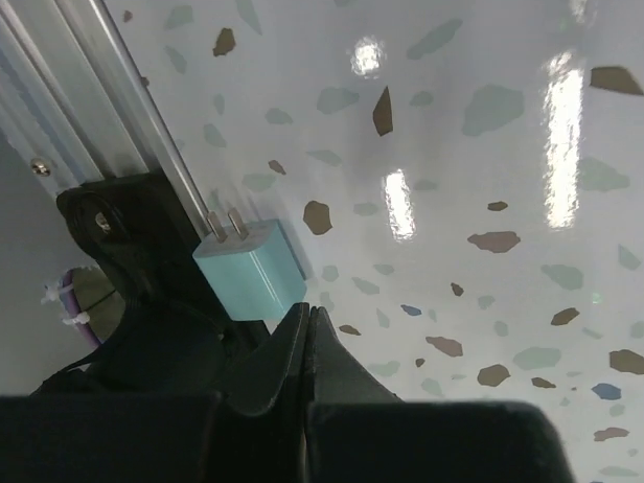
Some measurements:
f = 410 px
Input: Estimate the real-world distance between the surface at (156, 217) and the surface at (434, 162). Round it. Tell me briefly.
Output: Close to 5 in.
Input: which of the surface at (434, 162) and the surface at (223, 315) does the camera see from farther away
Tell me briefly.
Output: The surface at (223, 315) lies farther out.
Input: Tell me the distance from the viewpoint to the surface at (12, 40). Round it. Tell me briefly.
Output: Its depth is about 7 in.
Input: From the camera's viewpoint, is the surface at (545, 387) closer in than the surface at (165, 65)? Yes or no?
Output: no
